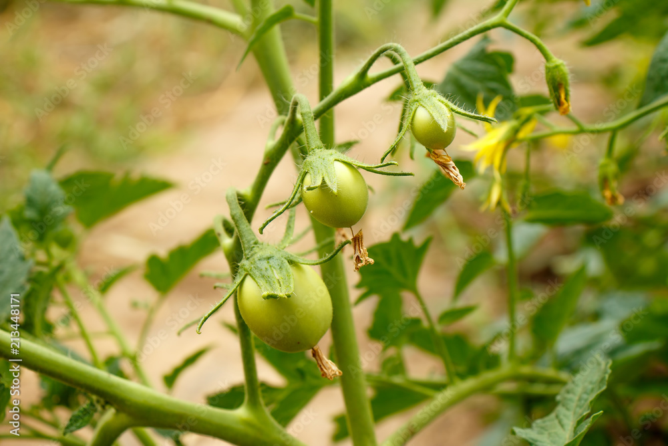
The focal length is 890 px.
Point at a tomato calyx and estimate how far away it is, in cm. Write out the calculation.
Position in the image: (262, 258)
Opposite edges: (216, 234), (328, 261)
Span in pixels = sqrt((328 - 216)^2 + (261 - 234)^2) = 115 px
Physical span ≈ 3.3 cm
Distance = focal length * physical span / span in pixels = 890 * 3.3 / 115 = 25.5 cm
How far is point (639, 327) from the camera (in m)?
0.371
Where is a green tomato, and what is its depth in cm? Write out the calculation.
Position in the image: (288, 311)
Opposite edges: (241, 314), (331, 309)
Span in pixels = sqrt((331 - 241)^2 + (314 - 309)^2) = 90 px
Physical span ≈ 2.6 cm
Distance = focal length * physical span / span in pixels = 890 * 2.6 / 90 = 25.7 cm
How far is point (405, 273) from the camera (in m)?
0.340
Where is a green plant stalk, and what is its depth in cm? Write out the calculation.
Position in the image: (511, 283)
Opposite edges: (504, 210), (512, 361)
Span in pixels = sqrt((512 - 504)^2 + (361 - 210)^2) = 151 px
Physical span ≈ 5.9 cm
Distance = focal length * physical span / span in pixels = 890 * 5.9 / 151 = 34.8 cm
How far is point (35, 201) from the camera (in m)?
0.358
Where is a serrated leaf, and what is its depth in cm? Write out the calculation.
Position in the image: (107, 193)
Opposite edges: (68, 196), (171, 185)
Span in pixels = sqrt((171 - 68)^2 + (196 - 185)^2) = 104 px
Physical span ≈ 4.7 cm
Distance = focal length * physical span / span in pixels = 890 * 4.7 / 104 = 40.2 cm
